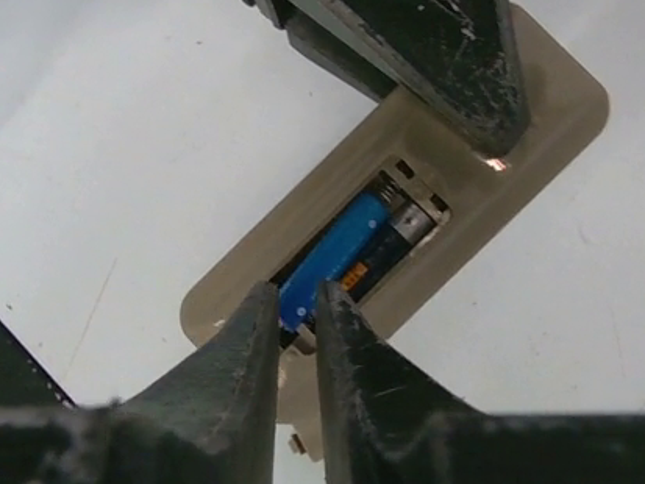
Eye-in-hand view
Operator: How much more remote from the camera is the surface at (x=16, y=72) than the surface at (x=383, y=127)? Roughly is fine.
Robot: About 0.25 m.
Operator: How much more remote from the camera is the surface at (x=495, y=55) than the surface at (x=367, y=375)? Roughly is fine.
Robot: About 0.08 m.
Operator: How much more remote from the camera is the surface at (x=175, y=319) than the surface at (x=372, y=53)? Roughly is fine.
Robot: About 0.20 m.
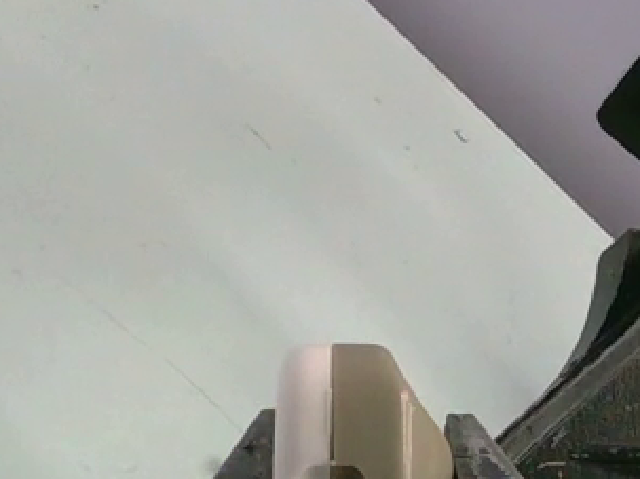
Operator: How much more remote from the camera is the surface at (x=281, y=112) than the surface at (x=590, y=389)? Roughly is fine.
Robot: About 0.52 m.
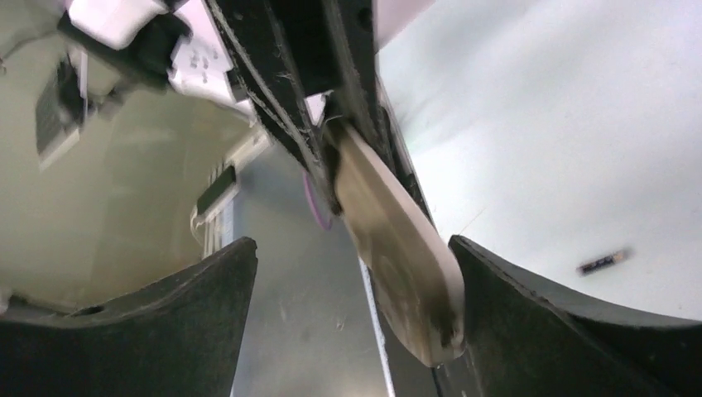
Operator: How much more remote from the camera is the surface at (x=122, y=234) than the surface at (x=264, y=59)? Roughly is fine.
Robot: About 1.40 m.
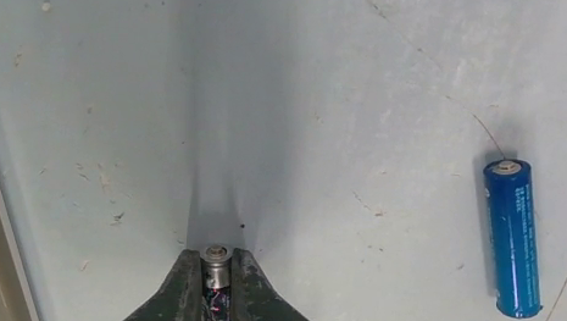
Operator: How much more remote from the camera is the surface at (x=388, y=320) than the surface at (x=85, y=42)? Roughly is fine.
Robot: About 0.03 m.
